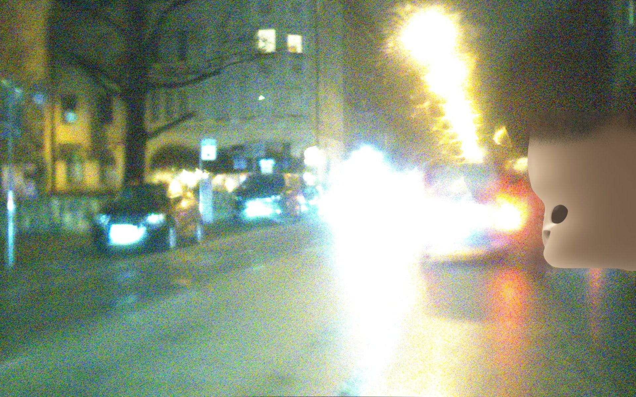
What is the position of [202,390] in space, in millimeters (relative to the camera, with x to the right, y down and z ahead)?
(-839, 1447, 8403)

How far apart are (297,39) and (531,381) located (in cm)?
5884

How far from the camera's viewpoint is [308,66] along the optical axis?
220 feet

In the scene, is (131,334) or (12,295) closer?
(131,334)

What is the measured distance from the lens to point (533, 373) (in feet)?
30.5

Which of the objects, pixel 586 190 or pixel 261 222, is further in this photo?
pixel 261 222

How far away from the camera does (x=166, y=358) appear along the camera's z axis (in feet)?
32.2

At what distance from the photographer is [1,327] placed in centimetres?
1220

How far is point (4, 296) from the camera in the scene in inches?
641

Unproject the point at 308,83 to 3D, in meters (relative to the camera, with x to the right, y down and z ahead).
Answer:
(-0.43, -6.56, 67.44)

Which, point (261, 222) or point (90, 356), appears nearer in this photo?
point (90, 356)

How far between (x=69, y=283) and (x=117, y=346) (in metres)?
8.22

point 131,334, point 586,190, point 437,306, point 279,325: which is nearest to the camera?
point 131,334

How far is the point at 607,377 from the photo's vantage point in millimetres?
9172

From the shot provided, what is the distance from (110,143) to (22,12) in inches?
1466

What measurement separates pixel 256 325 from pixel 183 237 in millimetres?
13453

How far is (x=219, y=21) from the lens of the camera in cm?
6795

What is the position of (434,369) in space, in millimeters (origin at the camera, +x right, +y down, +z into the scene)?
(1000, 1459, 9539)

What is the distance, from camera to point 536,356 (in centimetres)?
1022

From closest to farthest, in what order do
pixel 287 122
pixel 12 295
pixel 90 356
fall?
pixel 90 356 < pixel 12 295 < pixel 287 122

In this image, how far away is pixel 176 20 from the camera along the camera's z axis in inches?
2689

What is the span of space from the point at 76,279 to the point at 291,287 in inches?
175

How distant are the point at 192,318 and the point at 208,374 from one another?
146 inches
